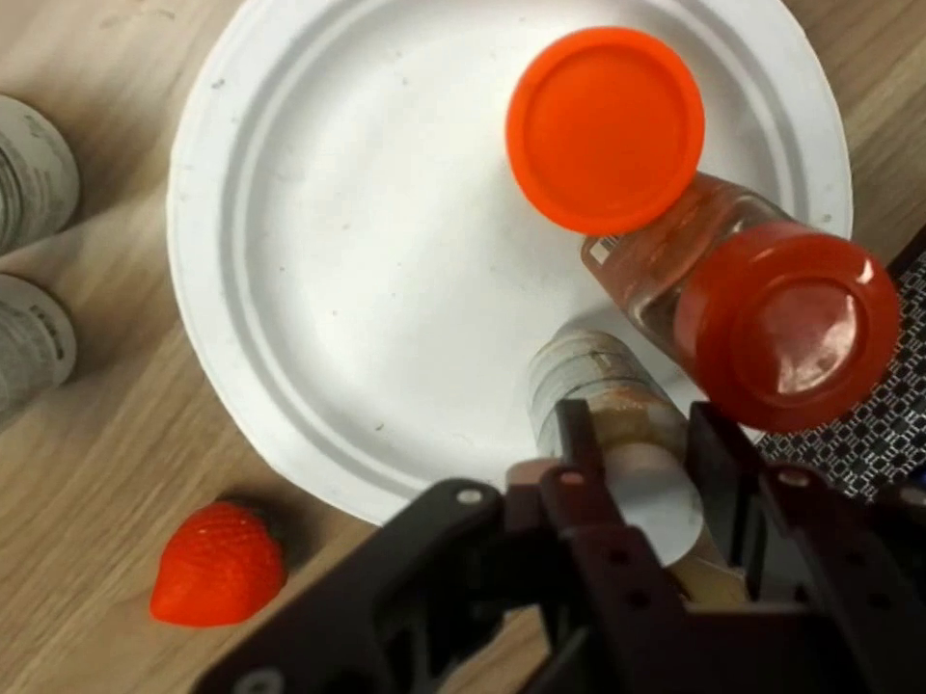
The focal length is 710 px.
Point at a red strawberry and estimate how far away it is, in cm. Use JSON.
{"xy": [222, 560], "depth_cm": 24.6}
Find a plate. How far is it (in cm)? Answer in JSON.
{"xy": [380, 282], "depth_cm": 24.7}
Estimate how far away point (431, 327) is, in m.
0.254
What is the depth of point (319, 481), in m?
0.255
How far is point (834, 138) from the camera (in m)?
0.216
